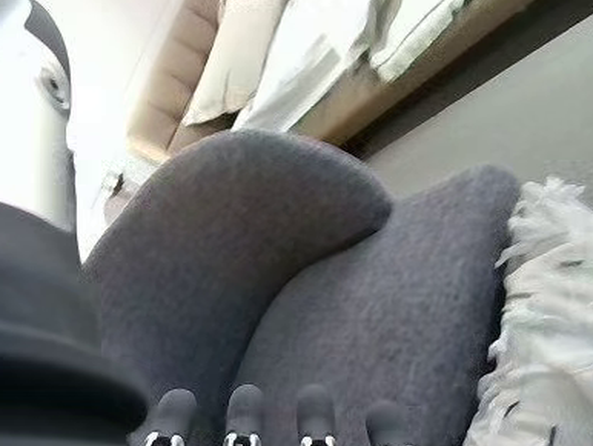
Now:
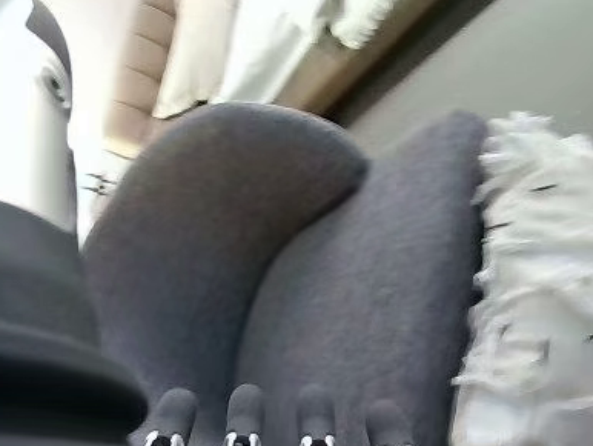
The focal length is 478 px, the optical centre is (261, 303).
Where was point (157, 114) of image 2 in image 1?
[186, 121]
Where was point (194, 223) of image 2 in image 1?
[209, 242]
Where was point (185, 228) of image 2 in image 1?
[199, 245]
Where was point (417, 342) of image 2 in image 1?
[420, 403]
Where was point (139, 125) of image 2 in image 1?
[167, 130]
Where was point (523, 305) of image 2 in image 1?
[534, 384]
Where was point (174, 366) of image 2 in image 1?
[172, 382]
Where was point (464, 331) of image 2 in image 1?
[473, 400]
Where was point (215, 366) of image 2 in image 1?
[213, 387]
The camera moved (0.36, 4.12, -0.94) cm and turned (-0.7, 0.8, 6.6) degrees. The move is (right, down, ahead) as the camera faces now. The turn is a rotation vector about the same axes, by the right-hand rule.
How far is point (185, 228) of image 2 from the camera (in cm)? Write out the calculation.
Same point in image 1: (199, 245)
Lens distortion: small
Corrected for the turn = (199, 245) rotated by (0.7, -0.8, -6.6) degrees = (185, 247)
Parallax in y = 247 - 228 = 19 px
Pixels from centre = 247 - 303 = -56 px
Depth = (focal length * move down - pixels from centre * move ahead) / parallax = (478 * 4.12 - (-56) * (-0.94)) / 19 = (1969.36 - 52.64) / 19 = 1916.72 / 19 = 100.9 cm
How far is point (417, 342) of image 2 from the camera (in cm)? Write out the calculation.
Same point in image 1: (420, 403)
Lens distortion: small
Corrected for the turn = (420, 403) rotated by (0.7, -0.8, -6.6) degrees = (422, 378)
Parallax in y = 378 - 342 = 36 px
Pixels from centre = 378 - 303 = 75 px
Depth = (focal length * move down - pixels from centre * move ahead) / parallax = (478 * 4.12 - 75 * (-0.94)) / 36 = (1969.36 - (-70.5)) / 36 = 2039.86 / 36 = 56.7 cm
